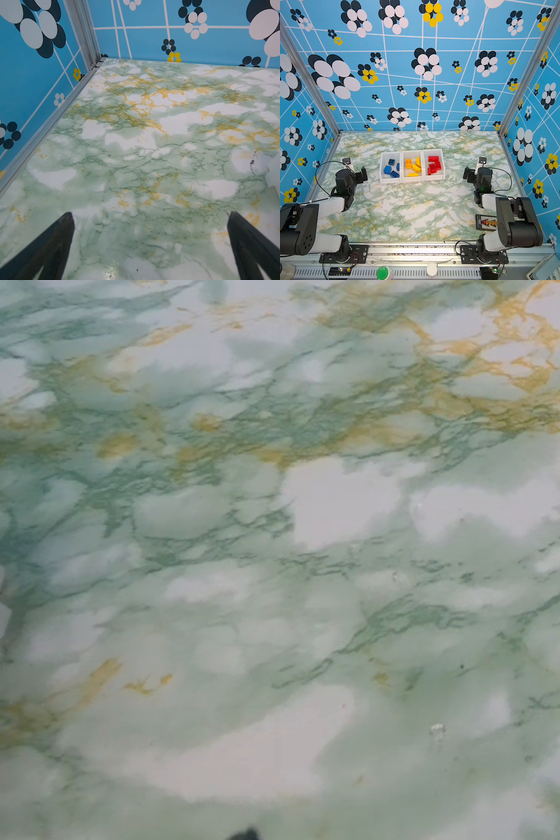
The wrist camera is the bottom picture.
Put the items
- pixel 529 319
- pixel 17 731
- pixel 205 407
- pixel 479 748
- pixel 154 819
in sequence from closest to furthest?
1. pixel 479 748
2. pixel 154 819
3. pixel 17 731
4. pixel 529 319
5. pixel 205 407

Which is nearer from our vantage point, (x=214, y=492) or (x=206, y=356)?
(x=214, y=492)

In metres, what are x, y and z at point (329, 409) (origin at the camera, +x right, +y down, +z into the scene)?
(0.020, -0.058, 0.279)

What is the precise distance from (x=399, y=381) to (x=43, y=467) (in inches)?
5.61

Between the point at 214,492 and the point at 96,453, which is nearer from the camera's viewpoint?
the point at 214,492

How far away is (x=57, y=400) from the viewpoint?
1.117ft

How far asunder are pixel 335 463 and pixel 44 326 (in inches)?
7.39

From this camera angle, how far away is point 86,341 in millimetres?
363

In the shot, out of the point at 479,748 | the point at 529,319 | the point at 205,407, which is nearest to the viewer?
the point at 479,748

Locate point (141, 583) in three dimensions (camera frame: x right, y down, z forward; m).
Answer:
(-0.041, 0.007, 0.262)

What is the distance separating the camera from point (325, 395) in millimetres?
285

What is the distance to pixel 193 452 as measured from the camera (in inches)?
11.49

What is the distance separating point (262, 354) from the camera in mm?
315

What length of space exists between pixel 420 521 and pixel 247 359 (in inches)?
5.02

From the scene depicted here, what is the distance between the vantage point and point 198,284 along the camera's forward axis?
14.32 inches

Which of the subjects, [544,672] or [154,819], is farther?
[154,819]

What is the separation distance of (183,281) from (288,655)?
0.736ft

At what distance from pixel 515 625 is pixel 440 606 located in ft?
0.085

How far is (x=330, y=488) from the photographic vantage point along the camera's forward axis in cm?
25.4

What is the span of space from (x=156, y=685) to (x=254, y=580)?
4.0 centimetres

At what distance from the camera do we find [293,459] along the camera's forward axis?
10.65 inches

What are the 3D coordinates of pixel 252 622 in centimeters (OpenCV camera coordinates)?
(-0.6, 1.9, 23.4)

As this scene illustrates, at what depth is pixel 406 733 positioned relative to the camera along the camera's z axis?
19.1 cm
